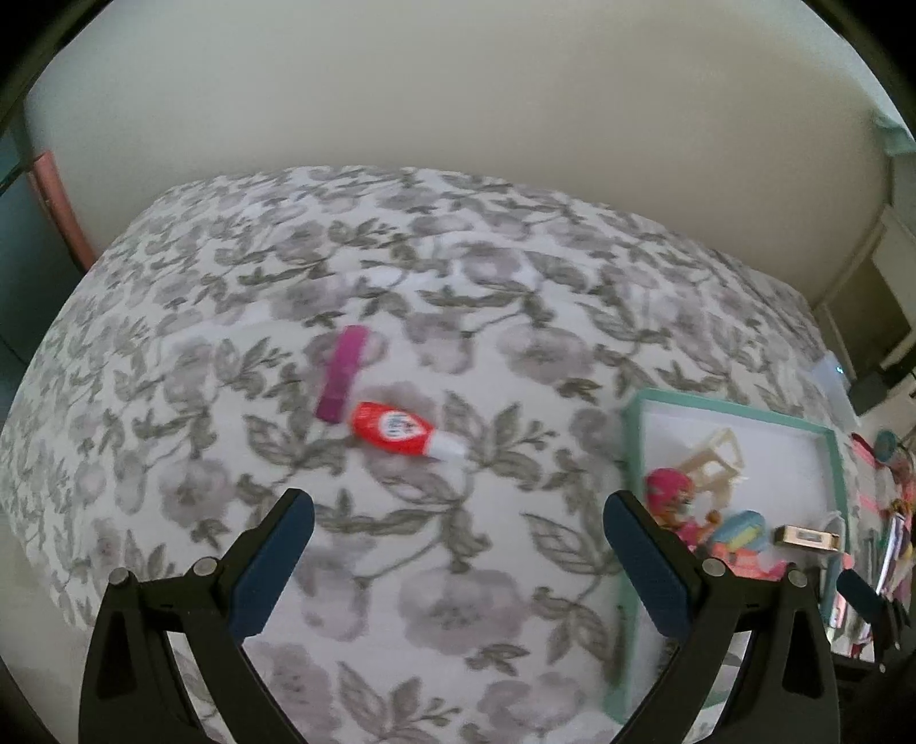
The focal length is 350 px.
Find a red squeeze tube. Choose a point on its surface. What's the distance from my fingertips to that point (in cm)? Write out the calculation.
Where the fingertips would meet: pixel (455, 484), depth ≈ 13.1 cm
Red squeeze tube: pixel (386, 427), depth ≈ 21.5 cm
Forward = object depth − fingertip depth = 21.5 − 13.1 = 8.4 cm
Right of the fingertips ≈ -4.3 cm
Down from the fingertips ≈ -1.3 cm
Total distance = √(forward² + right² + down²) = √(8.4² + (-4.3)² + (-1.3)²) = 9.5 cm
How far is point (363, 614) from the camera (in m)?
0.17
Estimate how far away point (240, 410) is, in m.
0.23
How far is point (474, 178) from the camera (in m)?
0.41
